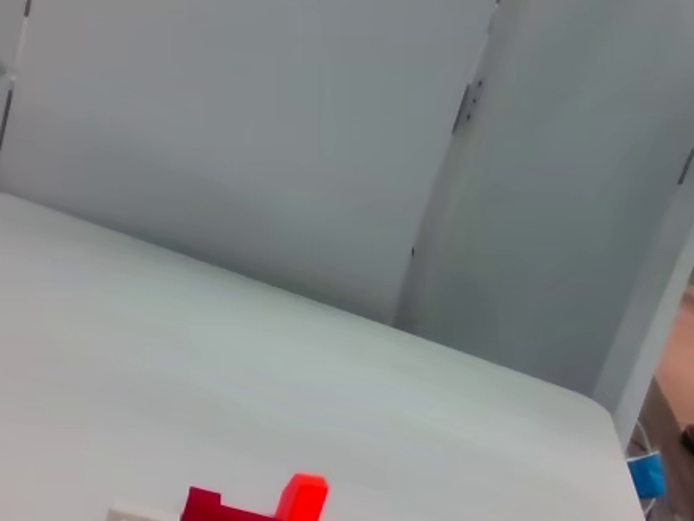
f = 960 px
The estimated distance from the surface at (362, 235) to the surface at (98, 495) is 46.6 cm.
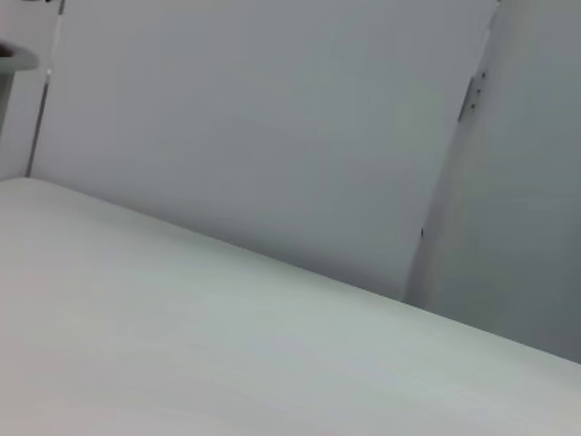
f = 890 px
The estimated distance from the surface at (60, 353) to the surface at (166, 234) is 30.3 cm.
